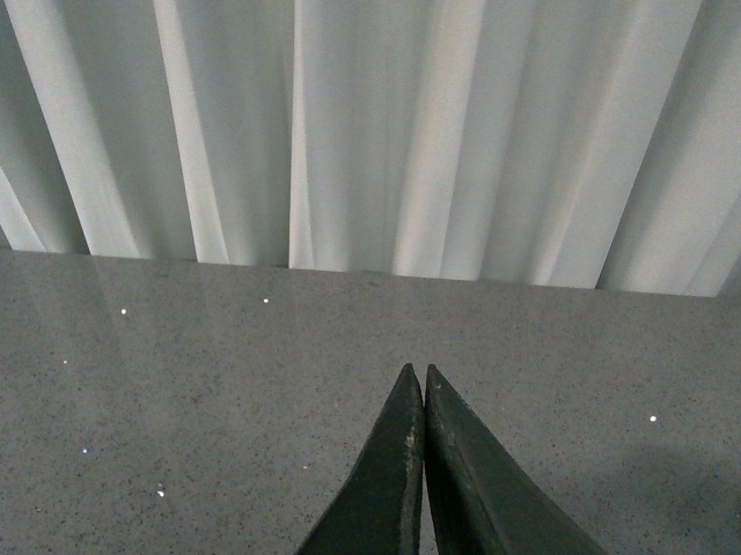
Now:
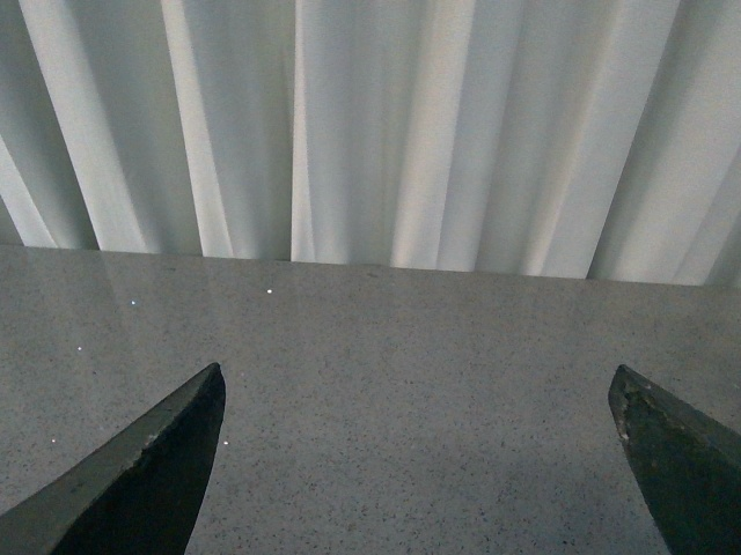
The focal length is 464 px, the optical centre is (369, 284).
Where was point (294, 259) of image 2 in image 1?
[292, 266]
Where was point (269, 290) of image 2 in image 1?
[265, 300]
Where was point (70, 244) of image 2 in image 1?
[58, 248]
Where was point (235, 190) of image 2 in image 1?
[231, 194]
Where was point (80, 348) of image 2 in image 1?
[66, 362]
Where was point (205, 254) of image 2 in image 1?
[199, 260]
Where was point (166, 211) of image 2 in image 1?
[159, 214]
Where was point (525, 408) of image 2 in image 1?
[533, 431]
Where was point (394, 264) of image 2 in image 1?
[396, 272]
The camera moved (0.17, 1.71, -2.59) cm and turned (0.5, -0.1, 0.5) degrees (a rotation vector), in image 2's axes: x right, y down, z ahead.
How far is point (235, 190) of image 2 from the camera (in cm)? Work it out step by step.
In image 1: (231, 194)
Lens distortion: small
With the camera's turn undone = (231, 194) rotated by (-0.5, 0.1, -0.5) degrees = (231, 199)
Disparity in y = 199 - 190 = 9 px, too small to triangulate
Estimated depth ~ 61.9 cm
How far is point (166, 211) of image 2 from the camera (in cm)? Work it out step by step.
In image 1: (159, 214)
Lens distortion: small
With the camera's turn undone = (159, 214) rotated by (-0.5, 0.1, -0.5) degrees = (160, 220)
Disparity in y = 220 - 211 = 9 px, too small to triangulate
Estimated depth ~ 67.4 cm
